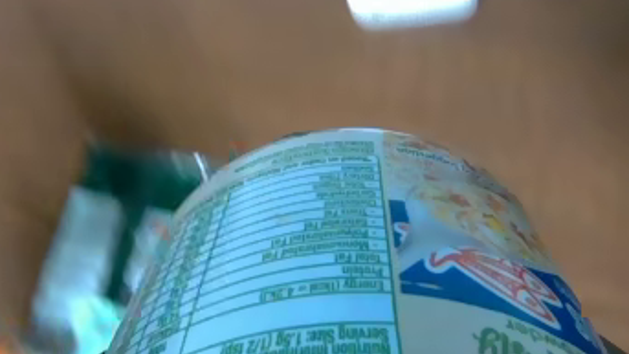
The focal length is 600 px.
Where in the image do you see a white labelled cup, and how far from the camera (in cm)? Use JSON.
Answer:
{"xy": [347, 307], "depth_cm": 5.5}

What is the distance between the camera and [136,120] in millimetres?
460

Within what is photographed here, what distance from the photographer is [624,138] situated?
37.3 centimetres

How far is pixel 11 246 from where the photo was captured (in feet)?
1.521

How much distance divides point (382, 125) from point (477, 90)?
6.9 cm

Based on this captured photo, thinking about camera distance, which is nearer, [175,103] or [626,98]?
[626,98]

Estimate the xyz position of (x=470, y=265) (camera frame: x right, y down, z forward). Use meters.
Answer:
(0.016, 0.009, 0.061)

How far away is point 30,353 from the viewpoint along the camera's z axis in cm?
43.1

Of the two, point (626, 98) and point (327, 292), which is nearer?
point (327, 292)

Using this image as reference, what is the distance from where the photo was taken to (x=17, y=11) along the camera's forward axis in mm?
509

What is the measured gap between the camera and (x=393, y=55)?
0.422 metres

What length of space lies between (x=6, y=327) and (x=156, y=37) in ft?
0.807

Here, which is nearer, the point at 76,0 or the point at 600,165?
the point at 600,165

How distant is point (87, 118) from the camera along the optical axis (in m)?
0.471

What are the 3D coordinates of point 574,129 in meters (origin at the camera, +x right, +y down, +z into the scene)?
(0.171, -0.031, 0.381)

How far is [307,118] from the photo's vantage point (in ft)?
1.401

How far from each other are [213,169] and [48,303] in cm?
15.3

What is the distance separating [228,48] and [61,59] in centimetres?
14.3
